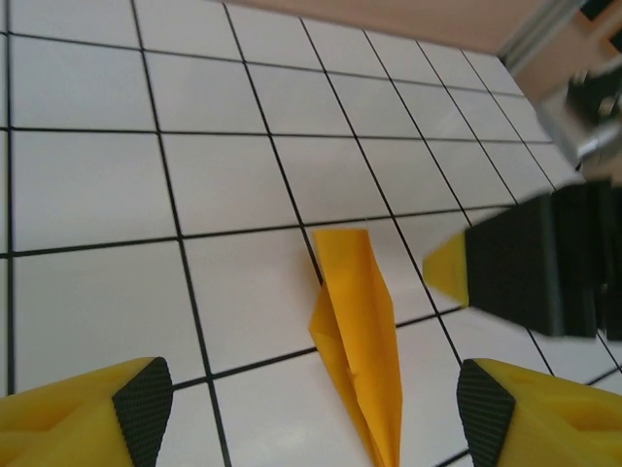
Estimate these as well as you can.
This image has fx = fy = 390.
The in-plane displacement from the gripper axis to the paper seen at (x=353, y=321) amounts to 2.8 cm right and 9.9 cm down.
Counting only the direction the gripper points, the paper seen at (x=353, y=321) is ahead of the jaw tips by 14.4 cm.
